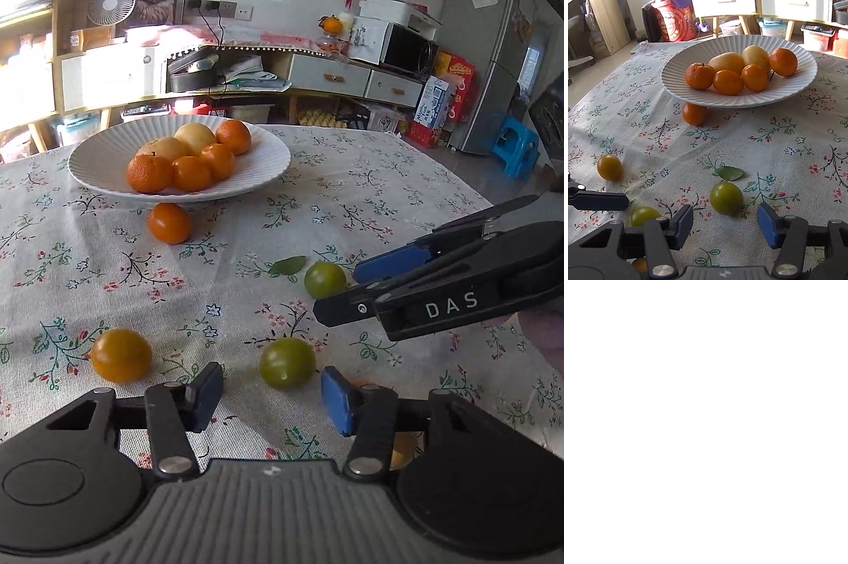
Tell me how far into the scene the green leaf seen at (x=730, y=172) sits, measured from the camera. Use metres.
0.196 metres
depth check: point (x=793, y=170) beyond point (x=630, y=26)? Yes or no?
No
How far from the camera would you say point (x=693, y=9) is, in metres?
1.309 metres
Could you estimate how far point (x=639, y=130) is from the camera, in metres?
0.265 metres
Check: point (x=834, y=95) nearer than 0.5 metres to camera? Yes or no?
Yes
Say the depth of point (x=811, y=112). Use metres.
0.228 metres
